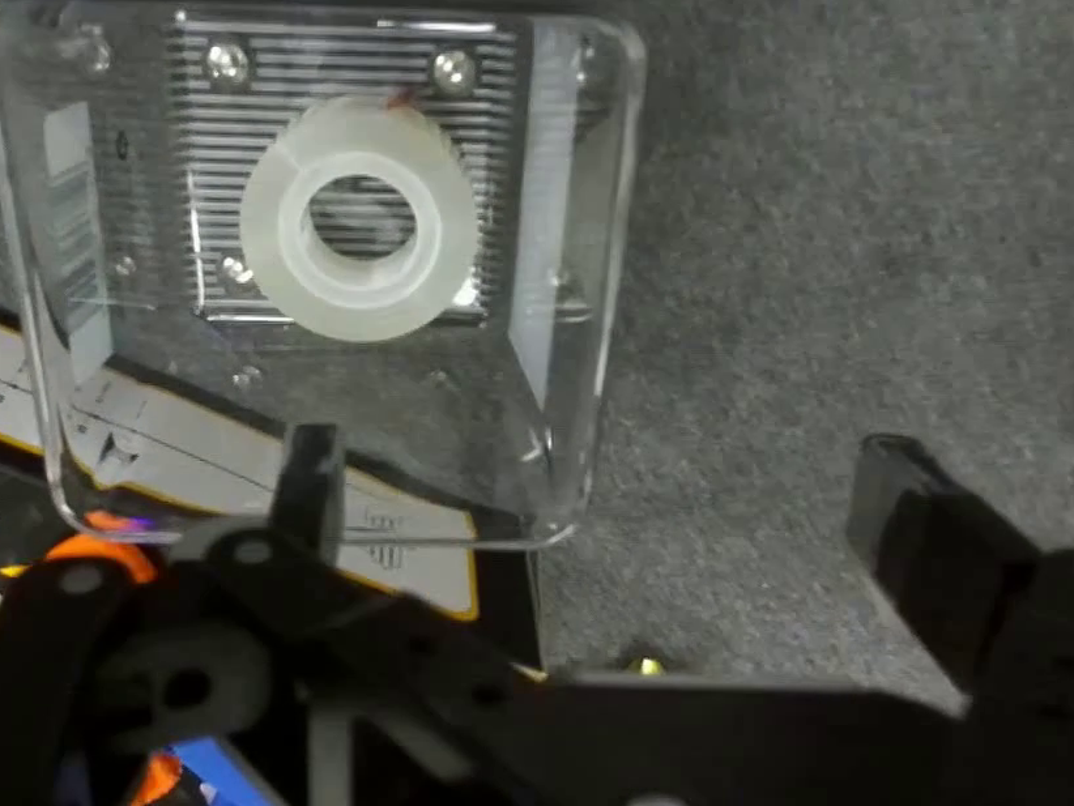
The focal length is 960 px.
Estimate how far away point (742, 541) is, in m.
0.282
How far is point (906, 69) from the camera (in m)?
0.221
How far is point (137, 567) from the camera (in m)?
0.211
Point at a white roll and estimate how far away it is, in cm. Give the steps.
Location: (362, 302)
Edges: (304, 115), (412, 330)
Span in pixels = sqrt((412 - 304)**2 + (330 - 115)**2) = 241 px
Real span ~ 5.6 cm
Depth = focal length * real span / span in pixels = 960 * 5.6 / 241 = 22.3 cm
